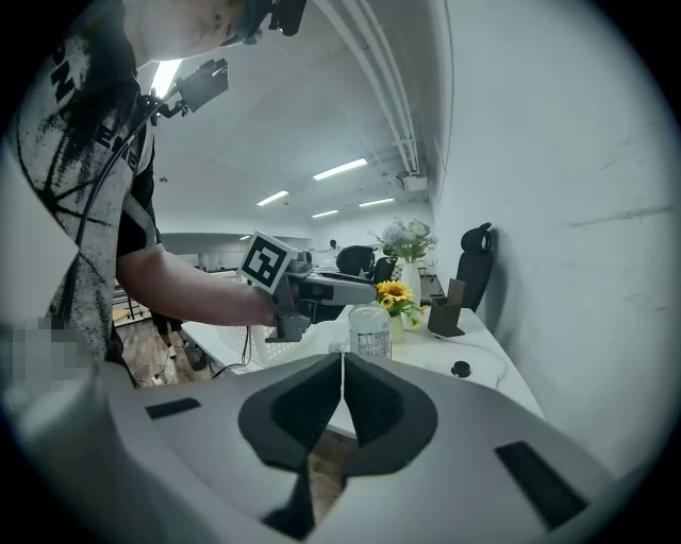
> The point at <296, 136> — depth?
2699 mm
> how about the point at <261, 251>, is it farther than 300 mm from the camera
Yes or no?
no
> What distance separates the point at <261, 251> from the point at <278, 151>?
4280 mm
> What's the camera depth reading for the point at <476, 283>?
693 mm
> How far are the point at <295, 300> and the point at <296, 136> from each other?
3933 mm
